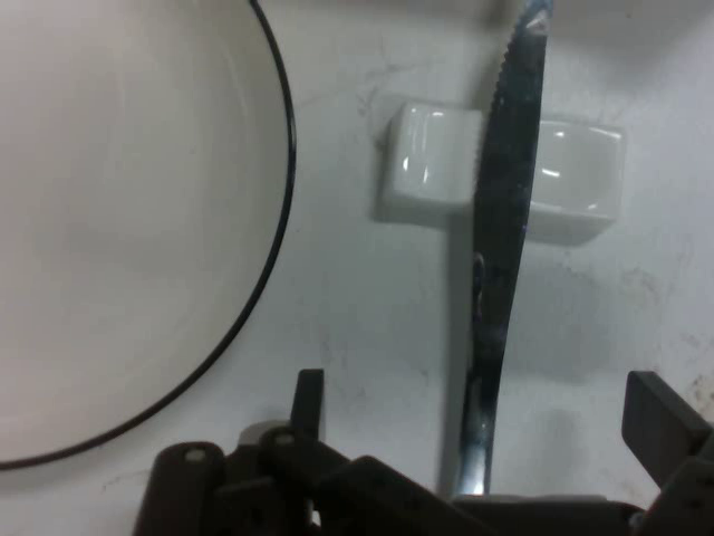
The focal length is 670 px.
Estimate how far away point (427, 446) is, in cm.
21.6
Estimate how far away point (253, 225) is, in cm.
21.2
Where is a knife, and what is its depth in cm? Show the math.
Position in the image: (504, 184)
Edges: (473, 242), (521, 249)
Apparent size = sqrt((521 - 473)^2 + (249 - 242)^2) = 49 px
Real size ≈ 1.5 cm
Depth = focal length * real size / apparent size = 670 * 1.5 / 49 = 20.5 cm
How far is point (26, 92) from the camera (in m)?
0.218
